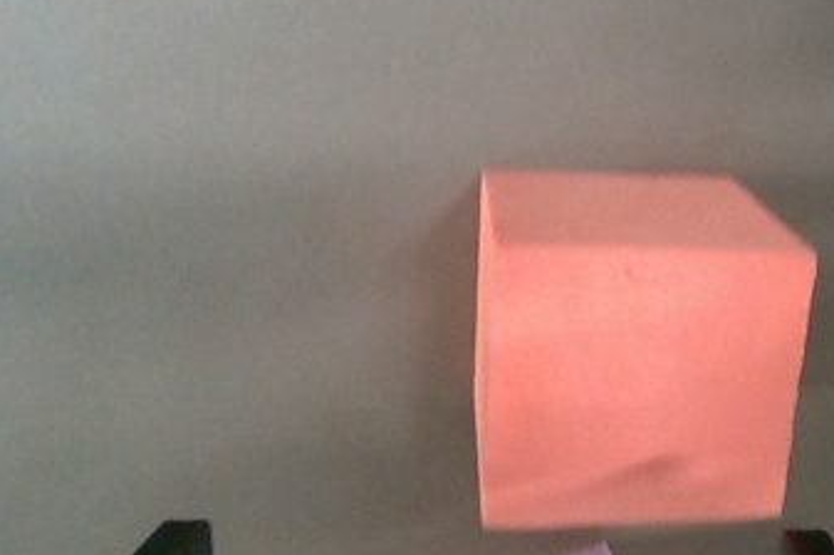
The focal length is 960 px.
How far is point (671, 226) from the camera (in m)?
0.193
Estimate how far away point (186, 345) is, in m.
0.232
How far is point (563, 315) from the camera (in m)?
0.179
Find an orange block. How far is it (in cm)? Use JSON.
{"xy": [644, 301], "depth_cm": 18.0}
